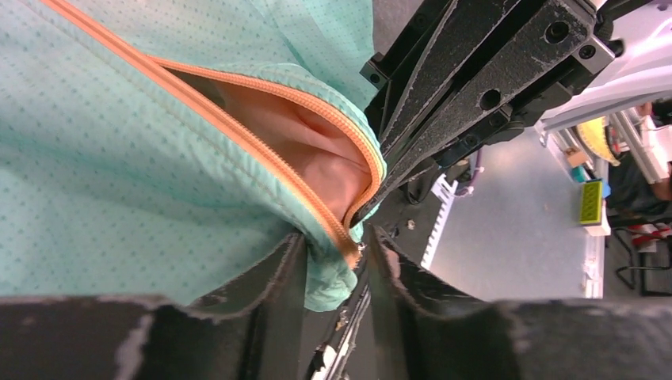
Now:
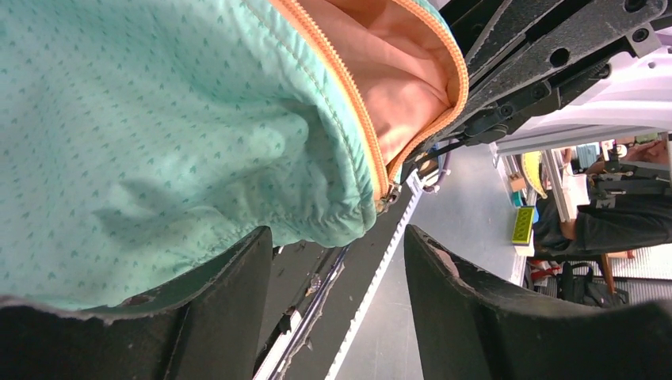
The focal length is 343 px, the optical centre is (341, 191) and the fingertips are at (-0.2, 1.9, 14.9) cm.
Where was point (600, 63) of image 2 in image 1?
[554, 84]
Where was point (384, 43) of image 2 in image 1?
[305, 130]
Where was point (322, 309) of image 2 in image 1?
[354, 340]
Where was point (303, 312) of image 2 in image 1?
[335, 346]
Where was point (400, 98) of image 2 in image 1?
[331, 174]
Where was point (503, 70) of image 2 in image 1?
[430, 126]
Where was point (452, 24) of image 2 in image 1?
[392, 76]
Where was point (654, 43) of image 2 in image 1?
[604, 57]
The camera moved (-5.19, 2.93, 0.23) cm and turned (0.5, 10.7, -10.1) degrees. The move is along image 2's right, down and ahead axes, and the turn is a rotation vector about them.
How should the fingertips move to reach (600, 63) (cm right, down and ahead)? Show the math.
Same point in image 1: (554, 84)
Lens distortion: small
Corrected for the turn = (554, 84) rotated by (-0.5, -10.7, 10.1) degrees = (487, 127)
Shift in x = 487 - 600 = -113 px
Pixels from centre = 487 - 341 = 146 px
Depth = (focal length · move right - pixels from centre · move ahead) / shift = (343 · (-5.19) - 146 · 0.23) / (-113) = (-1780.17 - 33.58) / (-113) = -1813.75 / (-113) = 16.1 cm
Right of the camera = (x - centre x) · depth / focal length = (600 - 341) · 16.1 / 343 = 12.2 cm
Down from the camera = (y - centre y) · depth / focal length = (63 - 191) · 16.1 / 343 = -6.0 cm
From the fingertips = (right, down, depth) - fingertips = (12.2, -6.0, 16.1) - (-0.2, 1.9, 14.9) = (12.4, -7.9, 1.2) cm
Would the fingertips close on that exact spot? no
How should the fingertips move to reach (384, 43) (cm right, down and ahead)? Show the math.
Same point in image 1: (305, 130)
Lens distortion: small
Corrected for the turn = (305, 130) rotated by (-0.5, -10.7, 10.1) degrees = (250, 120)
Shift in x = 250 - 384 = -134 px
Pixels from centre = 250 - 341 = -91 px
Depth = (focal length · move right - pixels from centre · move ahead) / shift = (343 · (-5.19) - (-91) · 0.23) / (-134) = (-1780.17 - (-20.93)) / (-134) = -1759.24 / (-134) = 13.1 cm
Right of the camera = (x - centre x) · depth / focal length = (384 - 341) · 13.1 / 343 = 1.6 cm
Down from the camera = (y - centre y) · depth / focal length = (43 - 191) · 13.1 / 343 = -5.7 cm
From the fingertips = (right, down, depth) - fingertips = (1.6, -5.7, 13.1) - (-0.2, 1.9, 14.9) = (1.8, -7.6, -1.8) cm
Would the fingertips close on that exact spot? no
